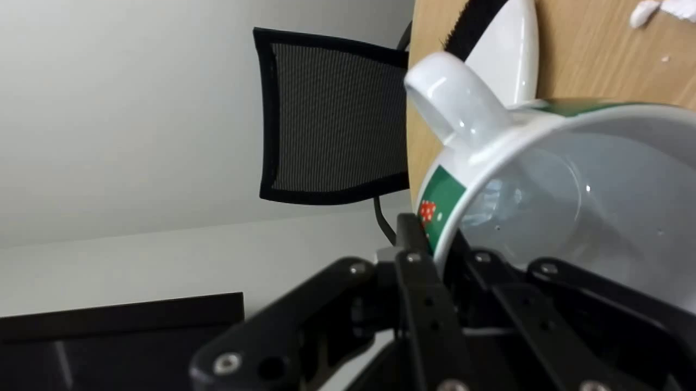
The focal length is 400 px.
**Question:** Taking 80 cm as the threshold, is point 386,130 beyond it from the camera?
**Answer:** Yes.

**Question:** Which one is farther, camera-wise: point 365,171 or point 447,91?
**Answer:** Point 365,171.

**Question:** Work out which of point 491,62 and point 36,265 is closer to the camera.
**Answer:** Point 491,62.

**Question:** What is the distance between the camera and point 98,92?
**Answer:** ~123.0 cm.

